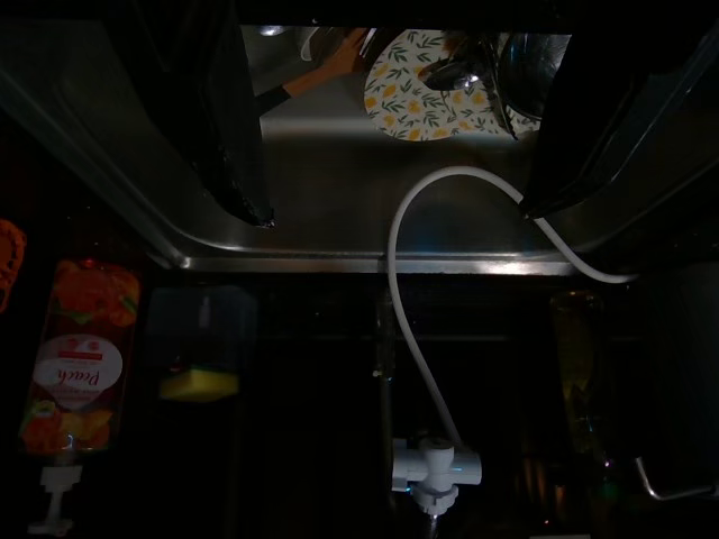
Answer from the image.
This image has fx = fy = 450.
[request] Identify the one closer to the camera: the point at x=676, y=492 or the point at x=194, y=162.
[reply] It looks like the point at x=194, y=162 is nearer.
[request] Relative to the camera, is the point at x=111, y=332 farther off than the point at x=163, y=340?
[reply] No.
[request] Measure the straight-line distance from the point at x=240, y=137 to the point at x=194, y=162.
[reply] Around 1.0 centimeters, point to point.
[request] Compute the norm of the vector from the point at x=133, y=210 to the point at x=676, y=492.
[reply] About 58.1 centimeters, straight-line.
